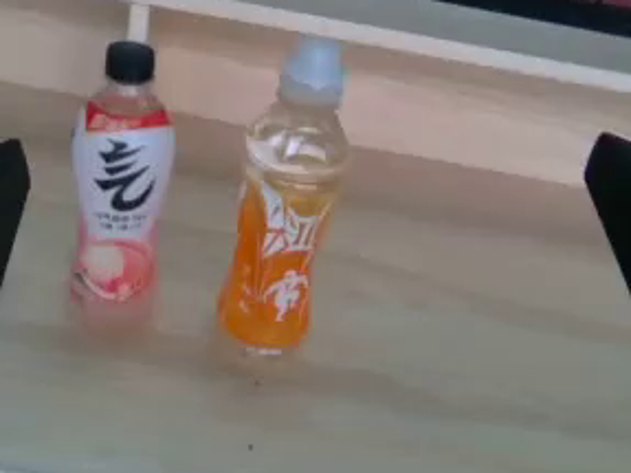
Which way do you tap the pink drink bottle at 122,183, left or right in this view, to open the gap between it and the orange drink bottle at 284,205? Answer: Left
Which one, the orange drink bottle at 284,205 or the pink drink bottle at 122,183, is not the rightmost of the two? Answer: The pink drink bottle
